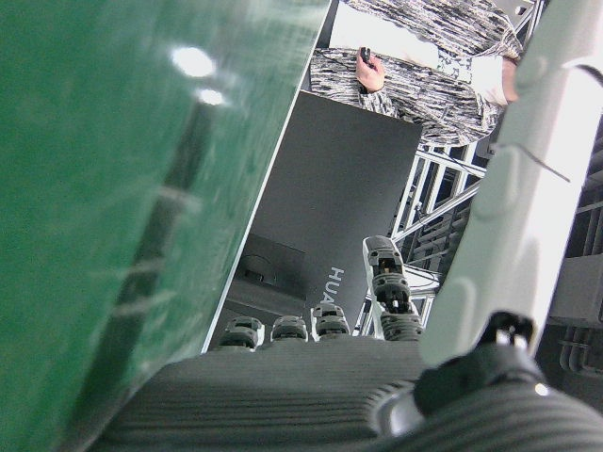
### Where along the depth axis is pixel (129, 374), counting from the camera in centimeters?
10.2 centimeters

### Where along the depth axis is pixel (513, 259), counting from the camera in centimeters?
6.7 centimeters

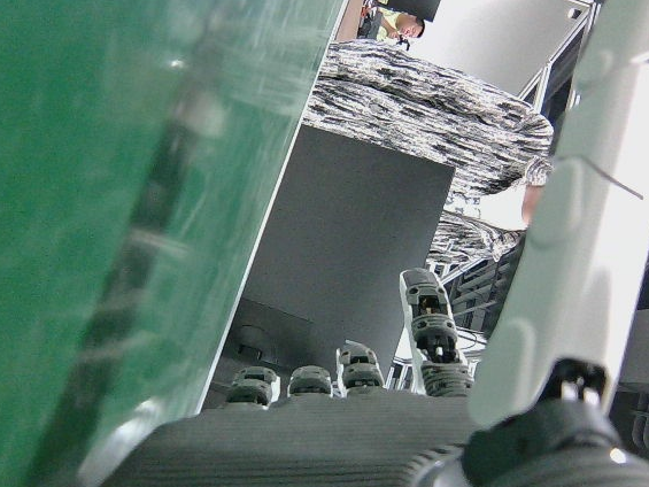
### Where along the depth axis is pixel (433, 437), counting from the camera in centimeters?
8.6 centimeters

### Where along the depth axis is pixel (250, 98), counting from the camera in centimeters?
13.9 centimeters

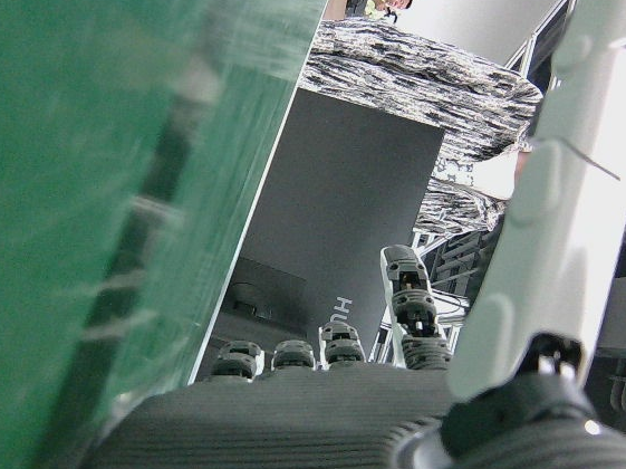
### Where along the depth axis is pixel (125, 278), counting from the camera in centimeters?
9.0 centimeters

### Where along the depth axis is pixel (327, 261), counting from the camera in centimeters?
59.3 centimeters

